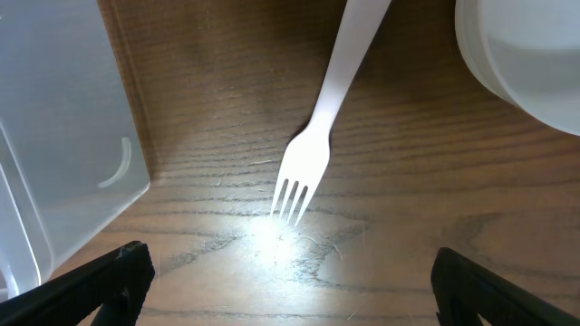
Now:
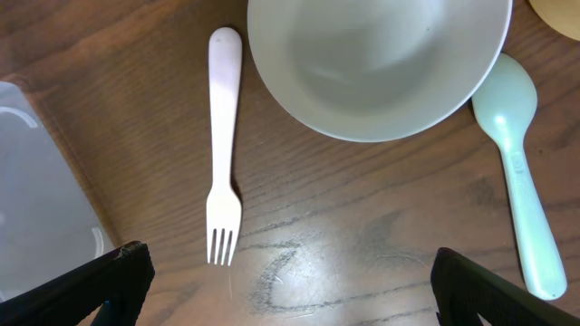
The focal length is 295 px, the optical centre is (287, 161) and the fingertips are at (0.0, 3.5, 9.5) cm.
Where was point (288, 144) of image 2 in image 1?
[411, 105]
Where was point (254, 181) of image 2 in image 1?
[352, 135]
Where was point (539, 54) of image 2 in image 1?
out of view
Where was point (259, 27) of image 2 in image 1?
out of view
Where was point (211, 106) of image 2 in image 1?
[339, 30]
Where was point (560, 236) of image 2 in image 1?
out of view
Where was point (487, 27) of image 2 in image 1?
out of view
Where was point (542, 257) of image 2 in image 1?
out of view
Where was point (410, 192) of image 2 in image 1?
[519, 197]
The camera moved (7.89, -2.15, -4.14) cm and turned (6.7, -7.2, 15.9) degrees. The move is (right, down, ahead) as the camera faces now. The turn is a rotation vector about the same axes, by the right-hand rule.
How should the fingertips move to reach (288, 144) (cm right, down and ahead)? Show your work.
Same point in image 1: (411, 105)
Lens distortion: small
Without the rotation = (411, 105) rotated by (-6.7, 7.2, -15.9) degrees = (437, 99)
Disparity in x = 437 - 288 = 149 px
Pixels from centre = 437 - 287 = 150 px
Depth = (focal length * move right - pixels from centre * move ahead) / disparity = (295 * 7.89 - 150 * (-4.14)) / 149 = (2327.55 - (-621)) / 149 = 2948.55 / 149 = 19.8 cm
Right of the camera = (x - centre x) * depth / focal length = (288 - 287) * 19.8 / 295 = 0.1 cm
Down from the camera = (y - centre y) * depth / focal length = (144 - 161) * 19.8 / 295 = -1.1 cm
Offset = (right, down, depth) - fingertips = (0.1, -1.1, 19.8) - (0.0, 3.5, 9.5) = (0.1, -4.6, 10.3) cm
If I closed now, would that point be between the fingertips? no
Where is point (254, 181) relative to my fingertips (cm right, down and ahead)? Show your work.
Same point in image 1: (352, 135)
Lens distortion: small
Without the rotation = (352, 135) rotated by (-6.7, 7.2, -15.9) degrees = (386, 146)
Disparity in x = 386 - 254 = 132 px
Pixels from centre = 386 - 287 = 99 px
Depth = (focal length * move right - pixels from centre * move ahead) / disparity = (295 * 7.89 - 99 * (-4.14)) / 132 = (2327.55 - (-409.86)) / 132 = 2737.41 / 132 = 20.7 cm
Right of the camera = (x - centre x) * depth / focal length = (254 - 287) * 20.7 / 295 = -2.3 cm
Down from the camera = (y - centre y) * depth / focal length = (181 - 161) * 20.7 / 295 = 1.4 cm
Offset = (right, down, depth) - fingertips = (-2.3, 1.4, 20.7) - (0.0, 3.5, 9.5) = (-2.3, -2.1, 11.2) cm
If I closed now, would that point be between the fingertips? no
